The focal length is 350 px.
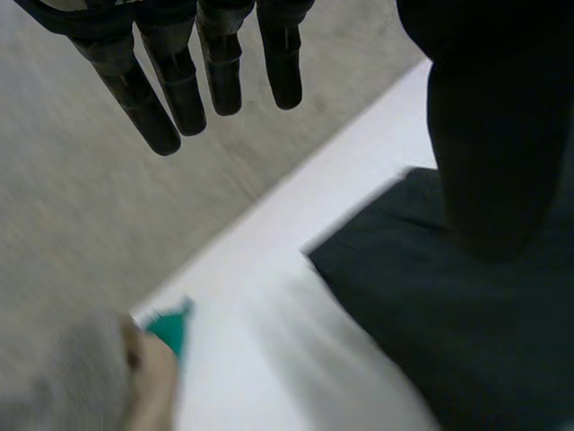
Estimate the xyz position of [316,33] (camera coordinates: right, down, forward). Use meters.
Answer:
(0.053, -0.344, 0.652)

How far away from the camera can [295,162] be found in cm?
68.8

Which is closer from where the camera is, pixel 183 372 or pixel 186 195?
pixel 183 372

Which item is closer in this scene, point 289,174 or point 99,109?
point 99,109

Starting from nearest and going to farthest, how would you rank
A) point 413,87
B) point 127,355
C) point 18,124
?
1. point 127,355
2. point 18,124
3. point 413,87

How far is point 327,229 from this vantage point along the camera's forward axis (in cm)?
44.8

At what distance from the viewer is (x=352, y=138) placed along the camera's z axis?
0.643 meters

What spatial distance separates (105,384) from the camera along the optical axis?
0.969 feet

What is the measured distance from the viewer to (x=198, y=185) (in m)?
0.620

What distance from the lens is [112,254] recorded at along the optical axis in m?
0.590

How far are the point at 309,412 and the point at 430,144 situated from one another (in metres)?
0.358

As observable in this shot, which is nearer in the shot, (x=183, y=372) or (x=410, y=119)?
(x=183, y=372)

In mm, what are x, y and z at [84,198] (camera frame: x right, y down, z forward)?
(-322, -31, 555)

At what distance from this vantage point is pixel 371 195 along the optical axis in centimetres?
44.8

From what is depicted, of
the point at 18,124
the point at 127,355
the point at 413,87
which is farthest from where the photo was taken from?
the point at 413,87

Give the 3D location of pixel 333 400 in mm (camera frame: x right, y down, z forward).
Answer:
(33, 133, 254)

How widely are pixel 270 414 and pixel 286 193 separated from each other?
1.332 ft

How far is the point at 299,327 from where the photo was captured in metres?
0.337

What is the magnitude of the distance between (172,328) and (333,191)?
289 mm

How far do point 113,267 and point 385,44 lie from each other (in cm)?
67.3

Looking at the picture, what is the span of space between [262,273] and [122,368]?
195mm

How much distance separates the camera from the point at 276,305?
384mm
